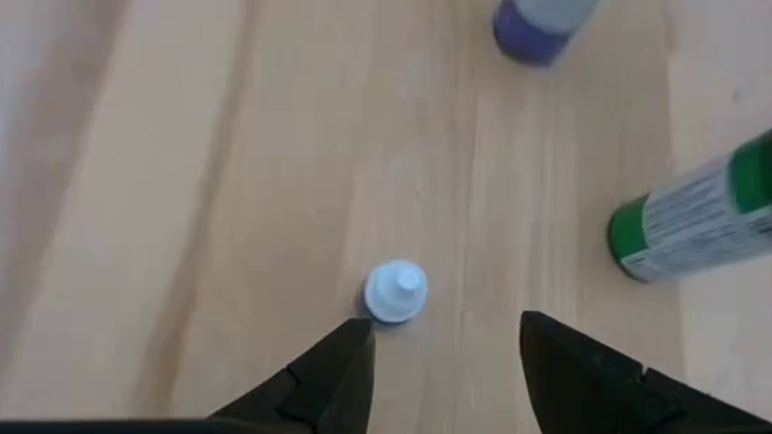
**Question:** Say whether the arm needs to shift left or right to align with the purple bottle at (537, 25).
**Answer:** right

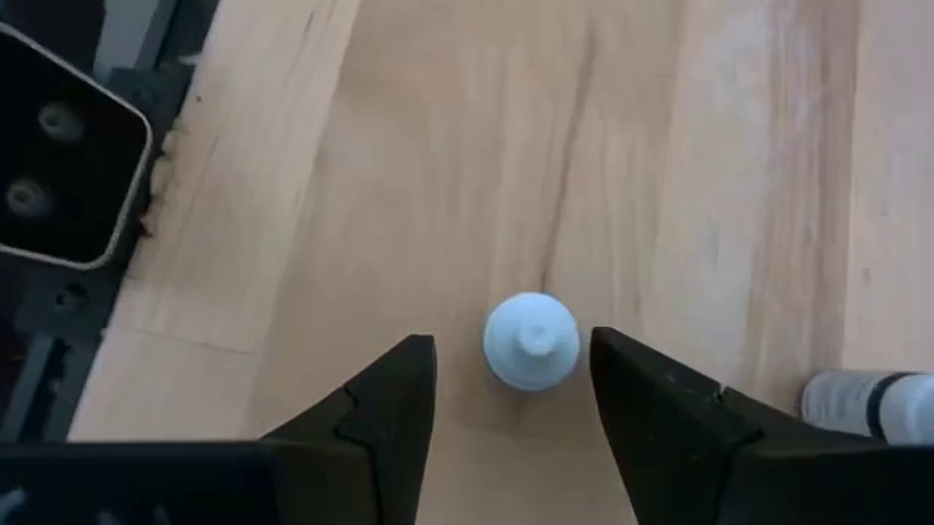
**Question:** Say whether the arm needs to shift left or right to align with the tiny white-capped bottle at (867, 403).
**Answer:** right

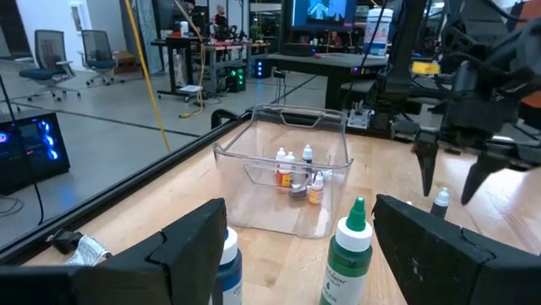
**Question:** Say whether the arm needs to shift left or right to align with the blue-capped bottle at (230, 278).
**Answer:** left

